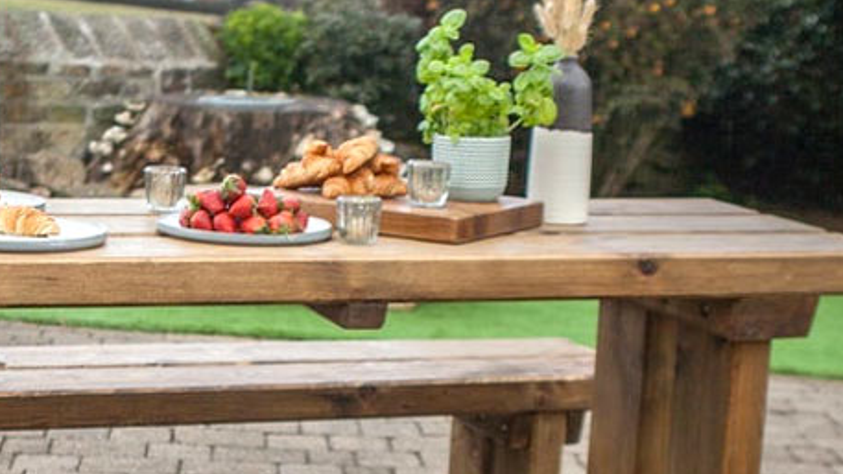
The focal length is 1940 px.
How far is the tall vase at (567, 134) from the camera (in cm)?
435.2
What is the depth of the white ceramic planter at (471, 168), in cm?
427.0
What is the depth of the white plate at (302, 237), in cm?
388.9
